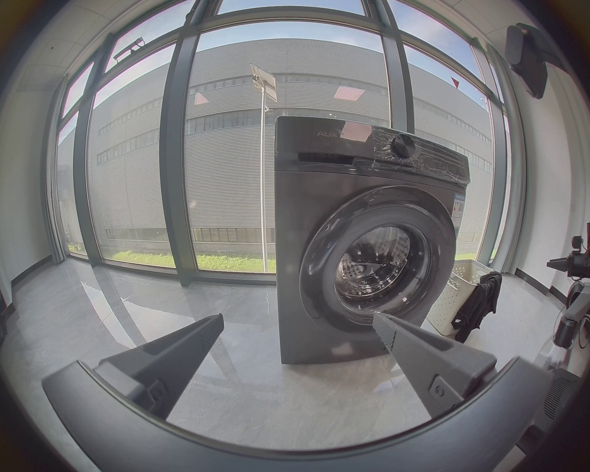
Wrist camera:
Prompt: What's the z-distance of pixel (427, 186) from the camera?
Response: about 12.8 in

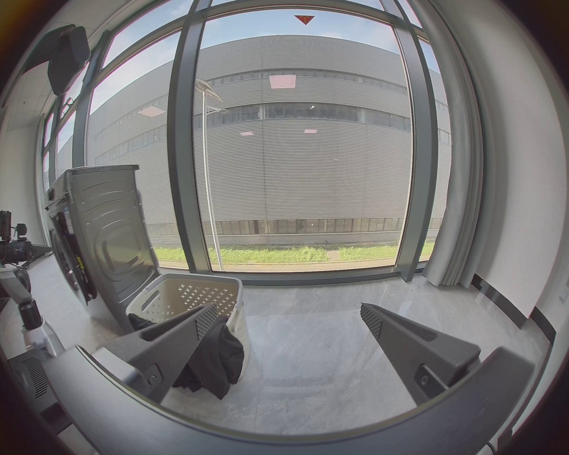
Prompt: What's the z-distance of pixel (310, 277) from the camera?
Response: about 39.2 in

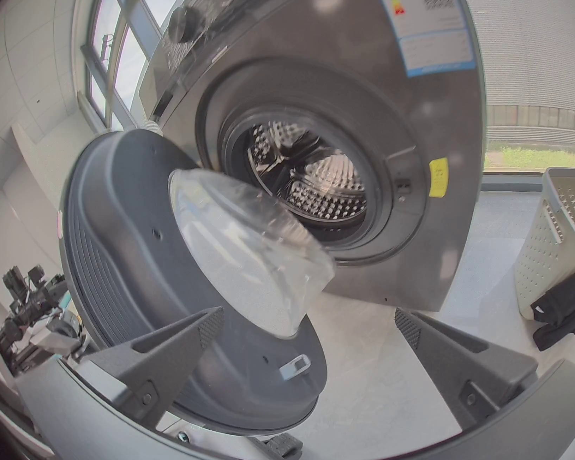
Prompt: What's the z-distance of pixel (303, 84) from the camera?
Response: about 6.5 in

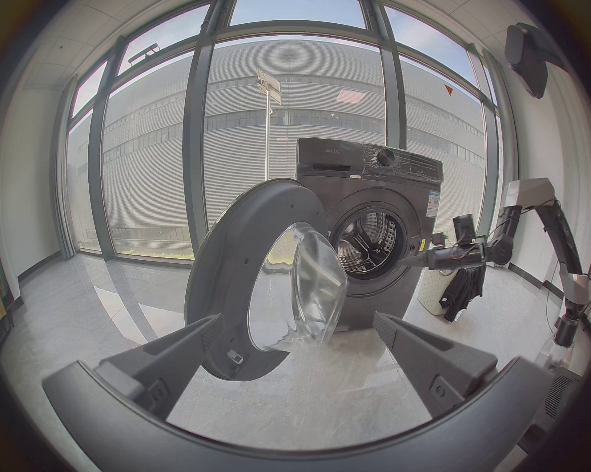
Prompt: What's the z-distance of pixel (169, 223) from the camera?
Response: about 46.1 in

